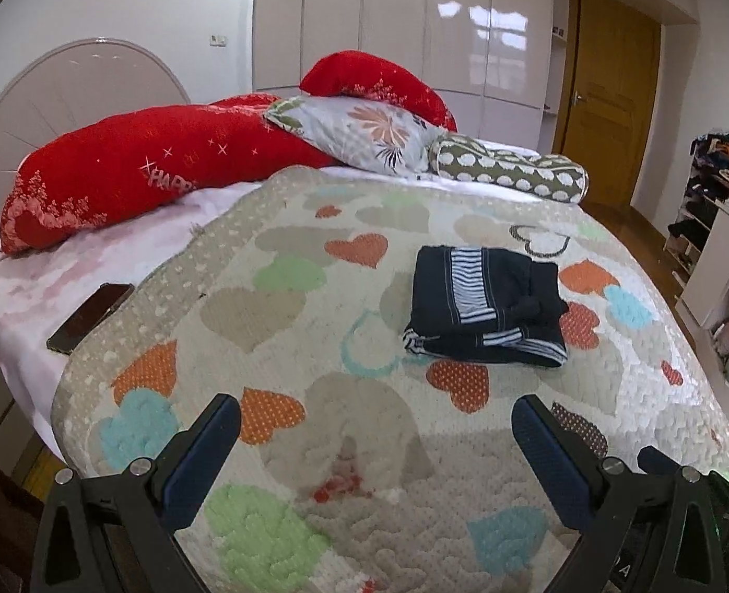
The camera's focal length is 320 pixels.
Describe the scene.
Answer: A bedroom is seen from behind two dark gripper jaws, with a bed covered by a quilt printed with colorful hearts. A folded dark garment and a phone lie on the bed, with red and patterned pillows toward the back. Behind it are glossy pale cabinets and a wooden door, with a shelf of items on the right.
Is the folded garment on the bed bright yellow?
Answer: No, it's dark with white stripes.
In this picture, how far from the camera is the floral pillow seen at <363, 134>? Use a full sentence.
Answer: Looking through the camera, the floral pillow seen at <363, 134> is about 27.7 inches away.
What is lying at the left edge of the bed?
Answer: It is a dark smartphone.
